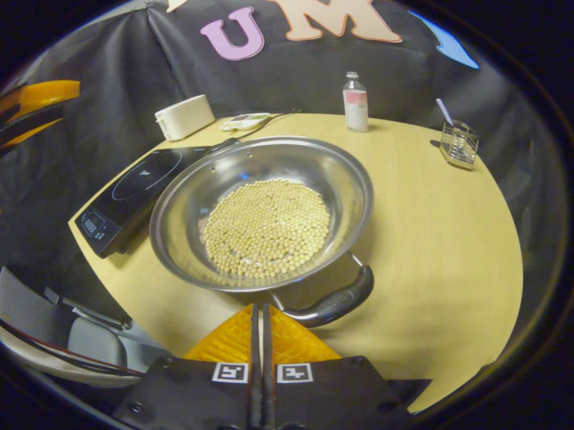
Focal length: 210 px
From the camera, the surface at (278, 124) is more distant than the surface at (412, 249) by 39 centimeters.
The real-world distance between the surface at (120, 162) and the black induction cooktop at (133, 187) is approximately 55 centimeters.
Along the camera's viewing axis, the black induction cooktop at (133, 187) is 35 centimeters out.
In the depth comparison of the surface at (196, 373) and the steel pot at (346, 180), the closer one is the surface at (196, 373).
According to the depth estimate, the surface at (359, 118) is 46 centimeters from the camera.
